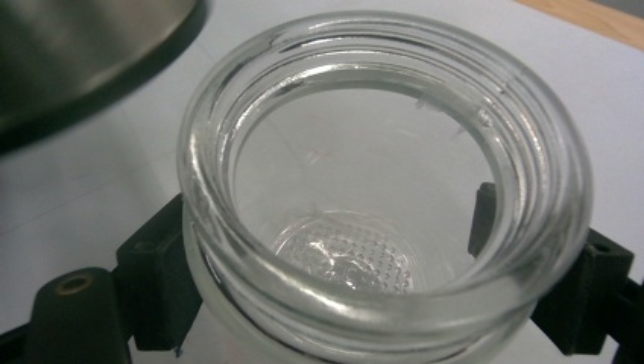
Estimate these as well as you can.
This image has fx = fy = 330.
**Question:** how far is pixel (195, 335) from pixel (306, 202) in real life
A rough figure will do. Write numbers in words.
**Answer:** Nine centimetres

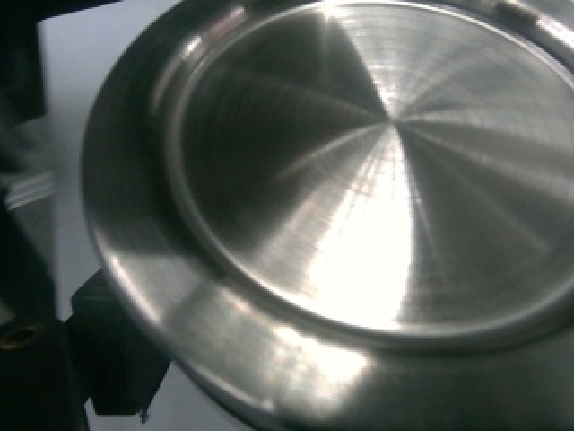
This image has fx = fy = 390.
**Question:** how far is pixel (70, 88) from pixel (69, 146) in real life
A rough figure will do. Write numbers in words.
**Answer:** Six centimetres

